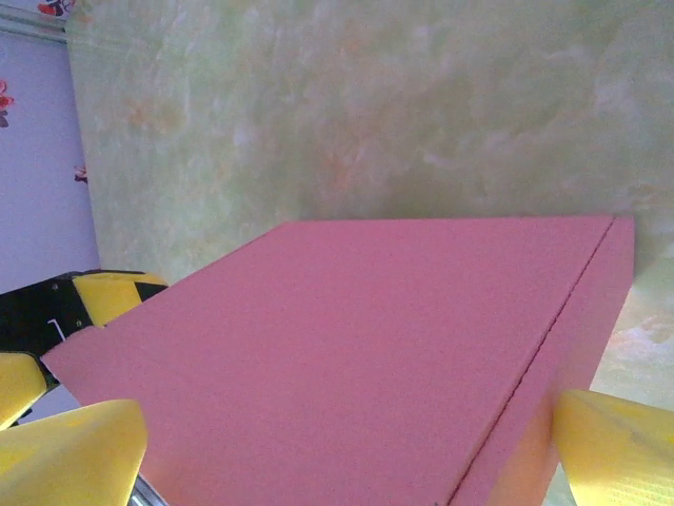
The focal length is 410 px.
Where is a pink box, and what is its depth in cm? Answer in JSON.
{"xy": [344, 363], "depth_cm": 11.2}
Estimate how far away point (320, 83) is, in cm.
26.0
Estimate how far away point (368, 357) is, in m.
0.11
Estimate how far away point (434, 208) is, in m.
0.21
